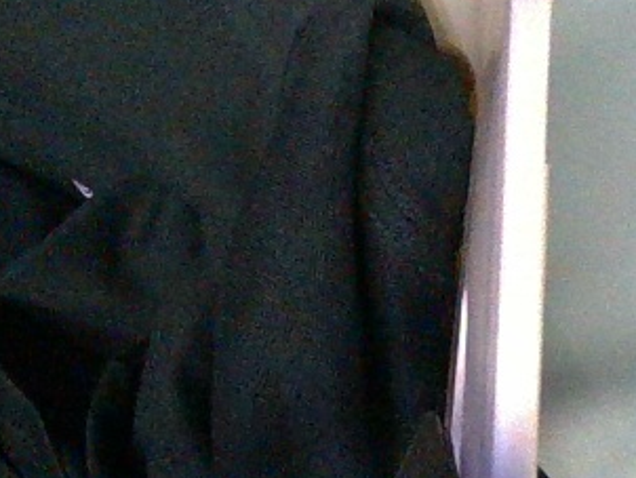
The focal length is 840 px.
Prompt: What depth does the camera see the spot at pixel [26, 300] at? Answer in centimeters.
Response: It's about 23.0 cm away.

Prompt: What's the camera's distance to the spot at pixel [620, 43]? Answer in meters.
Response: 0.300 m, roughly.

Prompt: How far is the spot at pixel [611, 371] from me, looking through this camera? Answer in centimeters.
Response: Maybe 28.5 cm.

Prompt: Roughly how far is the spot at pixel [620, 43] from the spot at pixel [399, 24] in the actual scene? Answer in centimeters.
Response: It's about 16.8 cm.

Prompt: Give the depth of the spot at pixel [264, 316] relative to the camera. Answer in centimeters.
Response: Around 13.5 cm.

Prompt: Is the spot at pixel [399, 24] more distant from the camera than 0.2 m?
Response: No.

